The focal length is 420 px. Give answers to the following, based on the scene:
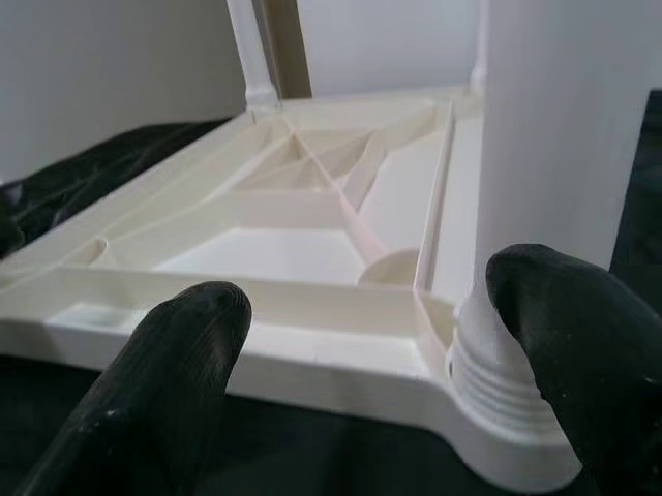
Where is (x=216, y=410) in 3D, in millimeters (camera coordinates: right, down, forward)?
(-21, 31, 78)

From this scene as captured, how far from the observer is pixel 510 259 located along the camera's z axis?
0.304ft

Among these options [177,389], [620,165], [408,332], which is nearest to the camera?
[177,389]

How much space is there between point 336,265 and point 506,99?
169 mm

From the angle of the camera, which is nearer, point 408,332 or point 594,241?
point 594,241

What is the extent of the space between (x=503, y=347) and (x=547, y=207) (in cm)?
3.9

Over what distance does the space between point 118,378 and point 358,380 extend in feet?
0.354

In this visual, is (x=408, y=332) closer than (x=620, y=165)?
No

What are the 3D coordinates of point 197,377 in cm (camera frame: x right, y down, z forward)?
(-2.3, 2.3, 7.1)

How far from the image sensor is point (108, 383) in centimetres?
6.0

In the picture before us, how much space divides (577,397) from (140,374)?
70 millimetres

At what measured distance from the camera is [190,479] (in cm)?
6.8

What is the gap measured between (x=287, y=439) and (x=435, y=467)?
0.056 metres

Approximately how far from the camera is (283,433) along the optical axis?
16.2 centimetres

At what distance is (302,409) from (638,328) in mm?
134

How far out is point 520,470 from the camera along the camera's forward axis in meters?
0.120

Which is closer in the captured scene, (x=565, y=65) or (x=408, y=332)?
(x=565, y=65)

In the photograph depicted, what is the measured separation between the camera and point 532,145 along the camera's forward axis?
8.8 cm

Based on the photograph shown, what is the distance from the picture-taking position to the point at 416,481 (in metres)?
0.138

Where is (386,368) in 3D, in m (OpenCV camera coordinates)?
(0.020, 0.046, 0.152)

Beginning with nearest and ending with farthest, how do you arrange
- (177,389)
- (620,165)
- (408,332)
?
(177,389)
(620,165)
(408,332)

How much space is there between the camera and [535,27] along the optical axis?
80mm

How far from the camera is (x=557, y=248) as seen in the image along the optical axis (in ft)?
0.309
